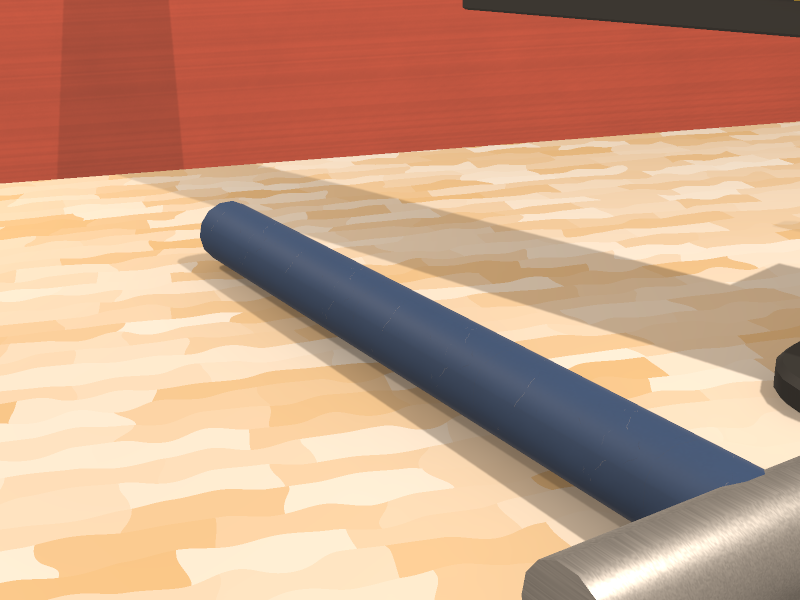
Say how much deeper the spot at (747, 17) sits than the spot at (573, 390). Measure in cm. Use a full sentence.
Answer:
Along the optical axis, the spot at (747, 17) is offset behind the spot at (573, 390) by 10.7cm.
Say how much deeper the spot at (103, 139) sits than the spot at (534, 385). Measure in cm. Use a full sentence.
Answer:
Along the optical axis, the spot at (103, 139) is offset behind the spot at (534, 385) by 37.4cm.
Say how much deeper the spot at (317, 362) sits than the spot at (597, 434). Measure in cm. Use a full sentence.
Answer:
Along the optical axis, the spot at (317, 362) is offset behind the spot at (597, 434) by 9.9cm.
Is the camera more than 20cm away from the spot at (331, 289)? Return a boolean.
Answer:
True
